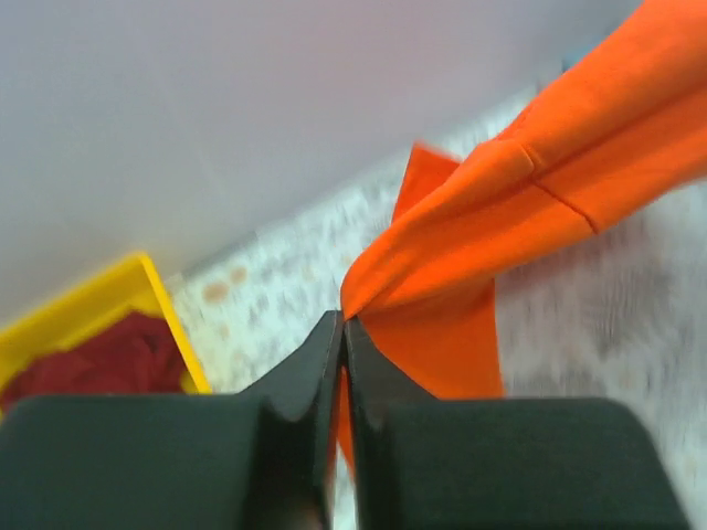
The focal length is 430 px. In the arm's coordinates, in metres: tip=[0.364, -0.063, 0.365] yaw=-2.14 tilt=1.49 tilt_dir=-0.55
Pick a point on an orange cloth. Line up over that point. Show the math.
Orange cloth: pixel (612, 135)
Where the gripper would land: (396, 485)
Offset right in the picture ≈ 0.102 m
Offset up in the picture ≈ 0.058 m
Picture right, in the arm's axes = (cos(yaw), sin(yaw)) = (cos(-2.14), sin(-2.14)) = (-0.539, -0.842)
Picture up, in the arm's axes = (-sin(yaw), cos(yaw)) = (0.842, -0.539)
Move = offset right · picture right + offset up · picture up = 0.102 · (-0.539, -0.842) + 0.058 · (0.842, -0.539) = (-0.006, -0.117) m
Target = tip + move = (0.364, -0.063) + (-0.006, -0.117) = (0.358, -0.180) m
Length of the move = √((-0.006)² + (-0.117)²) = 0.117 m
Lined up already (within 0.02 m)? 0.117 ≥ 0.02, so no
